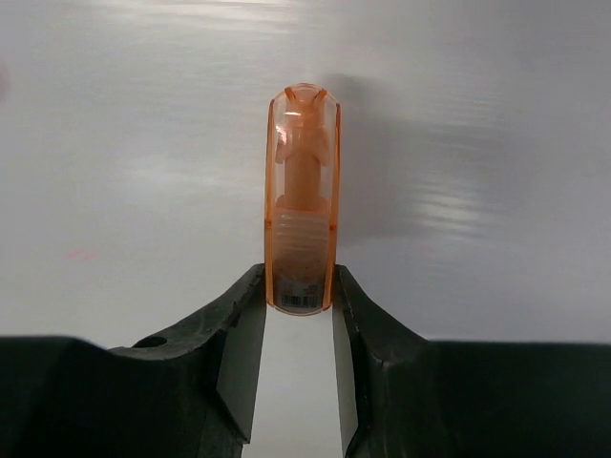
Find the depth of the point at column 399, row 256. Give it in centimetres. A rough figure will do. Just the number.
16
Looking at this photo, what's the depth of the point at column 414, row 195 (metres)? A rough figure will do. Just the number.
0.15
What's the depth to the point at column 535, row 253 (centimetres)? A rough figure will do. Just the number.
16
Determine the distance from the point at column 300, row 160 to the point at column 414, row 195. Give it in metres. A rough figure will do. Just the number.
0.06
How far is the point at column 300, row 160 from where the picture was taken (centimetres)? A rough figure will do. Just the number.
11
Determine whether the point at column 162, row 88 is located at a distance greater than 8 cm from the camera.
yes
